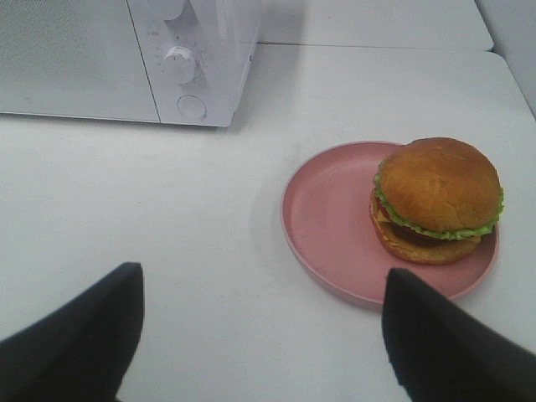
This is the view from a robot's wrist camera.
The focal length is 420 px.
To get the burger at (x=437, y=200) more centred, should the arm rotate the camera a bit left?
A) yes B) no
B)
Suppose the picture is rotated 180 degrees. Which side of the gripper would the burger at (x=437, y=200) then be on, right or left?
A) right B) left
B)
